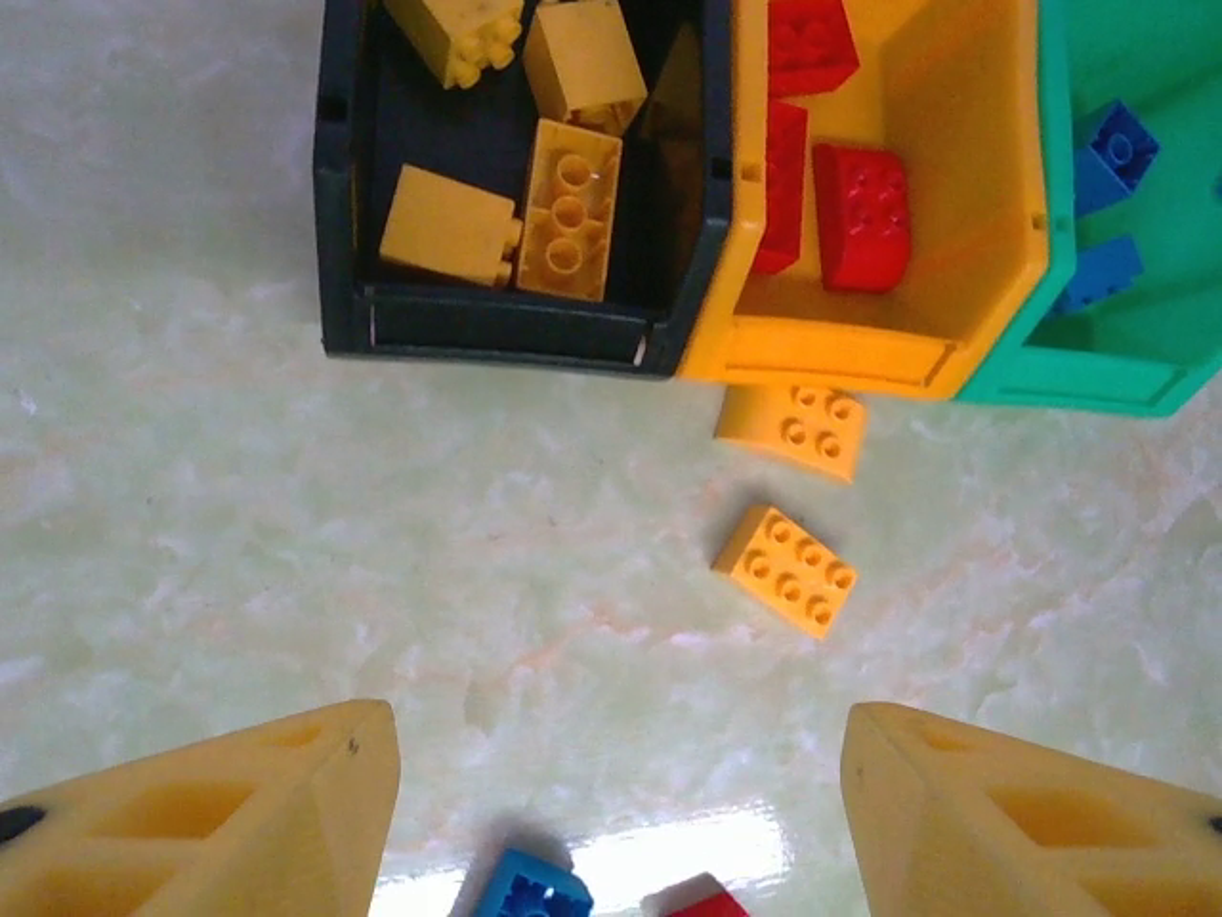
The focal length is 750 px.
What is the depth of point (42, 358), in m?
0.24
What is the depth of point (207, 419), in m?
0.26
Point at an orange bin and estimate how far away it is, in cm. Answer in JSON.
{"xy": [940, 94], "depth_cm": 30.5}
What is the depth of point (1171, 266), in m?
0.33
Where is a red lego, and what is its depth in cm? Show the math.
Pixel: (860, 182)
Opposite edges: (859, 149), (867, 290)
Size in pixels = sqrt((867 - 859)**2 + (290 - 149)**2) = 141 px
Physical size ~ 5.8 cm
Distance = focal length * physical size / size in pixels = 750 * 5.8 / 141 = 30.9 cm
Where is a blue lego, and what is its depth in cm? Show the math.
Pixel: (1114, 148)
Opposite edges: (1116, 102), (1116, 201)
Size in pixels = 201 - 102 = 99 px
Physical size ~ 4.3 cm
Distance = focal length * physical size / size in pixels = 750 * 4.3 / 99 = 32.6 cm
